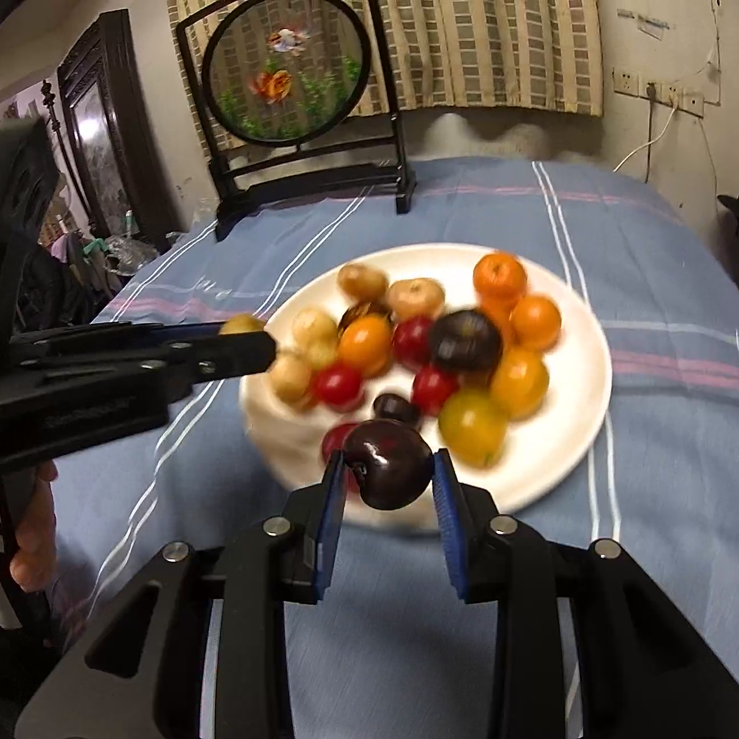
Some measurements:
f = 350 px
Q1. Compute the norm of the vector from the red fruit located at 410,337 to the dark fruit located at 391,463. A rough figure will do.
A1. 13 cm

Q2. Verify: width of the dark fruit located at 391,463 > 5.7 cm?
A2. no

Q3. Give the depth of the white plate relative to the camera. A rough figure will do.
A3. 18 cm

